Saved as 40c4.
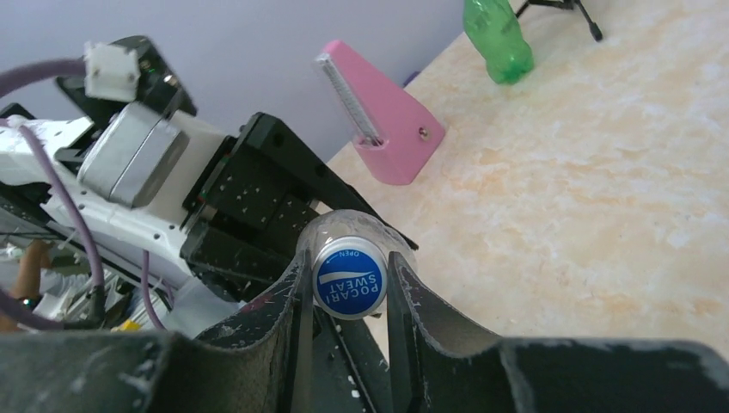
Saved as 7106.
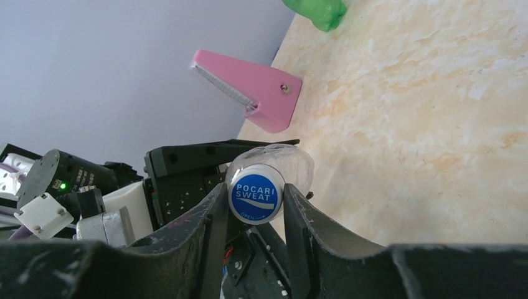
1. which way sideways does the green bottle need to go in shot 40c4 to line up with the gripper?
left
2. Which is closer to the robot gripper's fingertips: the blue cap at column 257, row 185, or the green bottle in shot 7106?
blue cap
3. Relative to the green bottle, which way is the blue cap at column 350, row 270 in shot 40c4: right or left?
left
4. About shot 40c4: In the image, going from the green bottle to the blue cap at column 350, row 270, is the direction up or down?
down
